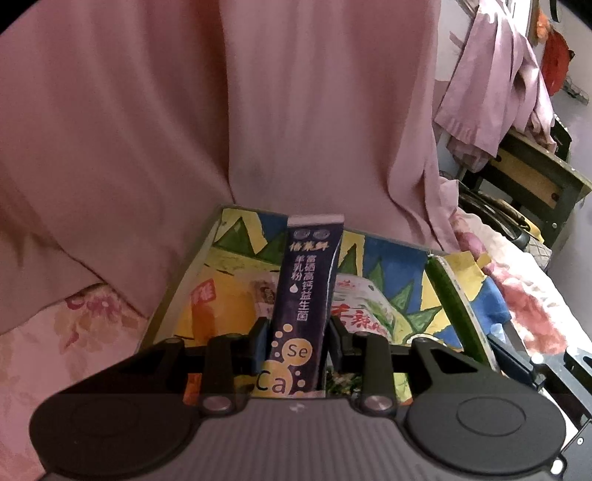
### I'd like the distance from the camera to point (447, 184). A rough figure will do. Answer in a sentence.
That's 398 mm.

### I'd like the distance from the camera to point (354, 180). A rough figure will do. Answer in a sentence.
That's 375 mm.

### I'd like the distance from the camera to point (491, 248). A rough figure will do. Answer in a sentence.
That's 366 mm.

